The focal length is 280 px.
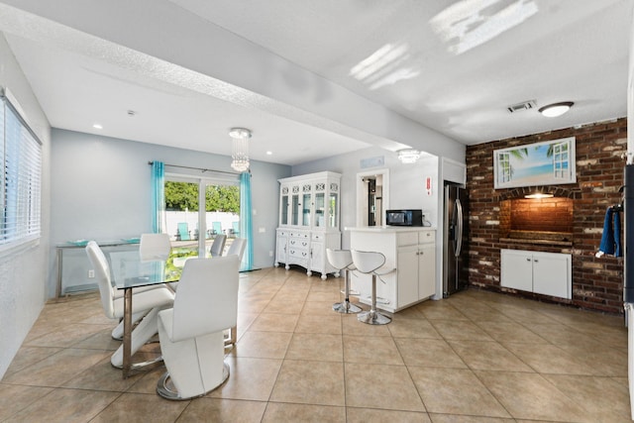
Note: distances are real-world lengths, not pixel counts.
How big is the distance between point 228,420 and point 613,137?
5.17m

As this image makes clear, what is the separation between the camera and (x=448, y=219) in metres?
4.23

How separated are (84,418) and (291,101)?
257 centimetres

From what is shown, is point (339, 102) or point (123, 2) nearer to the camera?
point (123, 2)

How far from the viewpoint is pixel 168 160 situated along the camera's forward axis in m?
5.14

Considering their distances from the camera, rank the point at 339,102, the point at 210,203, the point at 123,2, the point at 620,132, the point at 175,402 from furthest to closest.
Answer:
1. the point at 210,203
2. the point at 620,132
3. the point at 339,102
4. the point at 175,402
5. the point at 123,2

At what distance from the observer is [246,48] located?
201cm

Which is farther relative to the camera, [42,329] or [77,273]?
[77,273]

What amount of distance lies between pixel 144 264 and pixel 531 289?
16.6 feet

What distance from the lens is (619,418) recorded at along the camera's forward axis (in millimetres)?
1720

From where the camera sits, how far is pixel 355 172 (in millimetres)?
5480

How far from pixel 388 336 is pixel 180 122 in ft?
12.4

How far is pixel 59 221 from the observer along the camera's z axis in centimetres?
416

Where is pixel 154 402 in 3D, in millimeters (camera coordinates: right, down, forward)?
(-1084, 1272, 1831)

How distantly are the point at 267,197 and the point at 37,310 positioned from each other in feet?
13.8

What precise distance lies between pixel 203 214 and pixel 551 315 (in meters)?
5.85

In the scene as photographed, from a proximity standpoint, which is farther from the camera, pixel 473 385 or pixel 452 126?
pixel 452 126

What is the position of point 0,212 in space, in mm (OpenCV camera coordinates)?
(-2327, 7, 2023)

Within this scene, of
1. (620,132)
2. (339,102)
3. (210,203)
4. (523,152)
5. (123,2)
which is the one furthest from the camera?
(210,203)

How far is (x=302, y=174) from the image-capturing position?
6582mm

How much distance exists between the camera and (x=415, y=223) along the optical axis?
13.6ft

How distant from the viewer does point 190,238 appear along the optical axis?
18.0ft

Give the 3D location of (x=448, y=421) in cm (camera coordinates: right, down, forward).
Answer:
(80, 129, 169)
